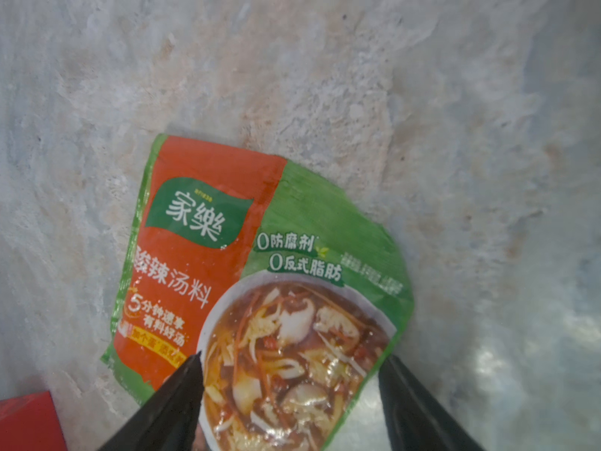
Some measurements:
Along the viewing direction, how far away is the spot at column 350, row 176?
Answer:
94 mm.
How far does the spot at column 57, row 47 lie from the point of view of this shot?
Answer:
144 mm.
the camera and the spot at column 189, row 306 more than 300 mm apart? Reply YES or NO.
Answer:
NO.
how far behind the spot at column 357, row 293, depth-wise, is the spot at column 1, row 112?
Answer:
84 mm.
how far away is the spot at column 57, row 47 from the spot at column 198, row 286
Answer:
163 mm.
